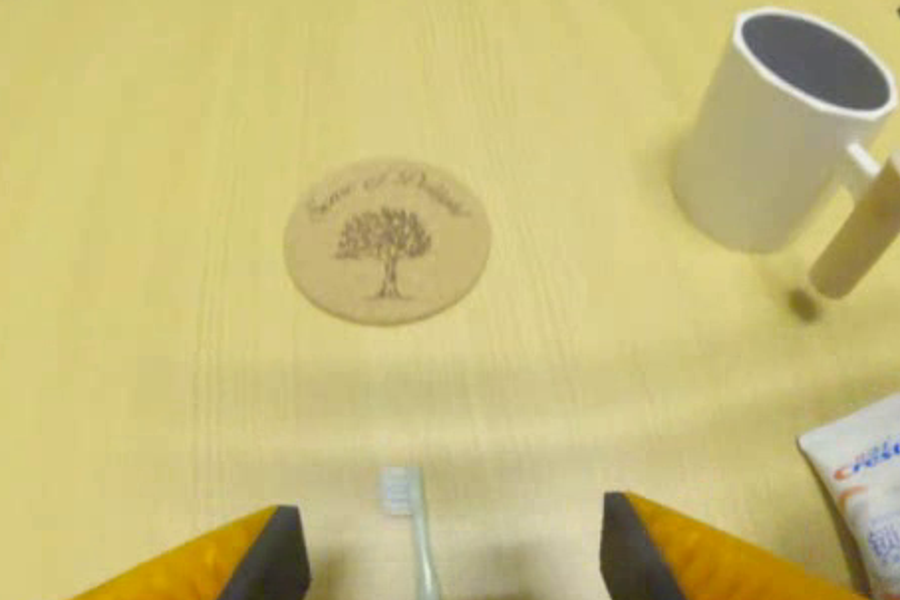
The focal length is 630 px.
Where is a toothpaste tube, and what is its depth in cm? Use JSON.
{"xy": [865, 450], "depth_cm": 20.7}
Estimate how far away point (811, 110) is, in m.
0.21
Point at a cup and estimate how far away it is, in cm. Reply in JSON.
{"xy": [795, 116], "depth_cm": 22.0}
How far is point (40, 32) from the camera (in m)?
0.42
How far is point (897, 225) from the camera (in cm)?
20.3
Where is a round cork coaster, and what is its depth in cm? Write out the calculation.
Position in the image: (388, 225)
Edges: (285, 242), (487, 242)
Span in pixels = 487 - 285 = 202 px
True span ~ 9.4 cm
Depth = focal length * true span / span in pixels = 630 * 9.4 / 202 = 29.3 cm
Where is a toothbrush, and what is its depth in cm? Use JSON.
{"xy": [406, 499], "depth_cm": 21.7}
